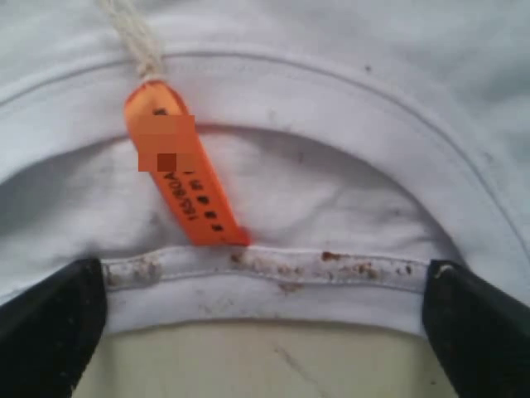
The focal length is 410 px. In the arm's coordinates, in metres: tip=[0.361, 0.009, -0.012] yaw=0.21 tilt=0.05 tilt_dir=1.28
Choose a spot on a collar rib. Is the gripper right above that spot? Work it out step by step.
Collar rib: pixel (273, 274)
Where the gripper would land: (268, 289)
Offset right in the image ≈ 0.001 m
Offset up in the image ≈ 0.009 m
Image right, in the arm's axes = (cos(yaw), sin(yaw)) = (cos(0.21), sin(0.21)) = (0.978, 0.208)
Image up, in the arm's axes = (-sin(yaw), cos(yaw)) = (-0.208, 0.978)
Move = offset right × image right + offset up × image up = 0.001 × (0.978, 0.208) + 0.009 × (-0.208, 0.978) = (-0.001, 0.009) m
Target = tip + move = (0.361, 0.009) + (-0.001, 0.009) = (0.360, 0.018) m
Distance to move = √((-0.001)² + 0.009²) = 0.009 m
Lined up (within 0.02 m)? 0.009 < 0.02, so yes
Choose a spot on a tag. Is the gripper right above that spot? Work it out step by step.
Tag: pixel (181, 173)
Where the gripper would land: (268, 289)
Offset right in the image ≈ -0.020 m
Offset up in the image ≈ 0.041 m
Image right, in the arm's axes = (cos(yaw), sin(yaw)) = (cos(0.21), sin(0.21)) = (0.978, 0.208)
Image up, in the arm's axes = (-sin(yaw), cos(yaw)) = (-0.208, 0.978)
Move = offset right × image right + offset up × image up = -0.020 × (0.978, 0.208) + 0.041 × (-0.208, 0.978) = (-0.028, 0.036) m
Target = tip + move = (0.361, 0.009) + (-0.028, 0.036) = (0.333, 0.045) m
Distance to move = √((-0.028)² + 0.036²) = 0.046 m
Lined up (within 0.02 m)? 0.046 ≥ 0.02, so no
